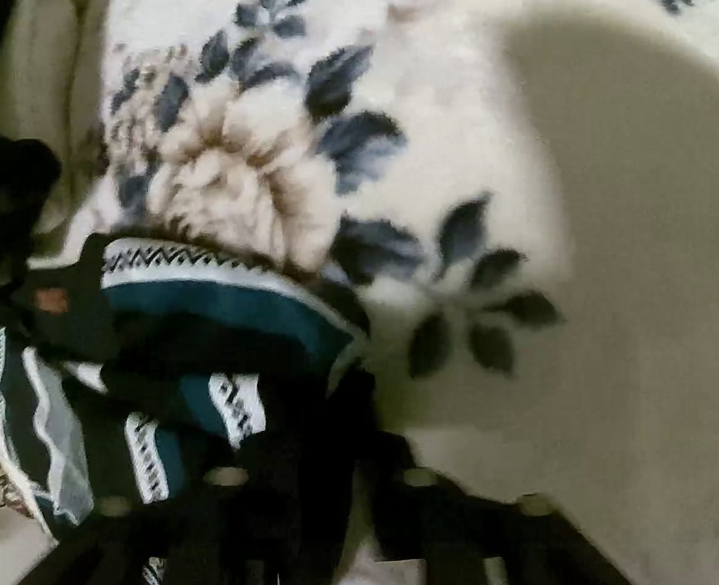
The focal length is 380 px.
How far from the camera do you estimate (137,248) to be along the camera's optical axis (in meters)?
0.124

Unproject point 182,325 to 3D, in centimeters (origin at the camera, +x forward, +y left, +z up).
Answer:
(12.3, 6.2, -1.1)

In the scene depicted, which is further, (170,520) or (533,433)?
(533,433)

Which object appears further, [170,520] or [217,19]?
[217,19]

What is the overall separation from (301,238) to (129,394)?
0.105 metres

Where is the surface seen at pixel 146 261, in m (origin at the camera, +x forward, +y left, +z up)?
(0.121, 0.076, 0.012)

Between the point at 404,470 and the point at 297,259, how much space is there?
0.225ft

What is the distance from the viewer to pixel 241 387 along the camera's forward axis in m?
0.115

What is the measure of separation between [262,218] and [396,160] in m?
0.046

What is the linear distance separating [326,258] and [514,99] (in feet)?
0.231

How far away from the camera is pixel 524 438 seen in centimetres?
9.6

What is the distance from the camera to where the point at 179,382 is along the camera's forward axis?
0.410 feet

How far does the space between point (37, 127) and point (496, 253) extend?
222 mm

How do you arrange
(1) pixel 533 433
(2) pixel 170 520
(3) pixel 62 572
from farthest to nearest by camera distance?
(1) pixel 533 433
(2) pixel 170 520
(3) pixel 62 572

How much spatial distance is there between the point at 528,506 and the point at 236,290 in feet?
0.330

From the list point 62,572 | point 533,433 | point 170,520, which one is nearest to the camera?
point 62,572

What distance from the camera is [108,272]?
0.421 ft

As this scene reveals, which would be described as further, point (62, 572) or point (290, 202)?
point (290, 202)

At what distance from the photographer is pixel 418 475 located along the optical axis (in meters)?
0.085

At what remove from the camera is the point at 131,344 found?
13.3 centimetres

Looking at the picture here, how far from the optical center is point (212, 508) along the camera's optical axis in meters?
0.067

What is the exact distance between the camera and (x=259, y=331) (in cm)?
11.3

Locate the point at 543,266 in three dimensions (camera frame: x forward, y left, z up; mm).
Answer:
(89, -47, 7)
